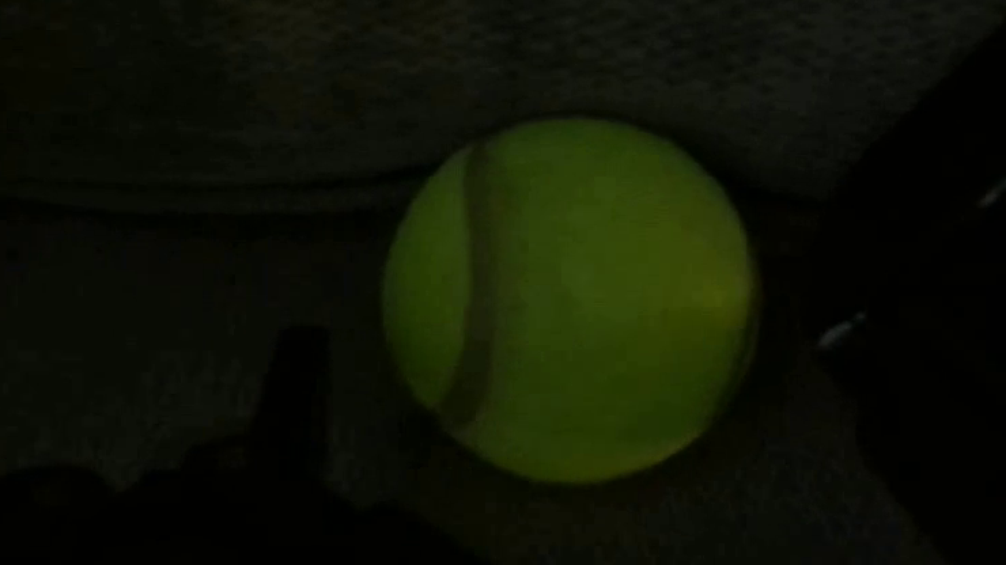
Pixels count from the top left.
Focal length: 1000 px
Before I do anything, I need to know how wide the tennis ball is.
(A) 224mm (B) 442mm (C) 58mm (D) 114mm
C
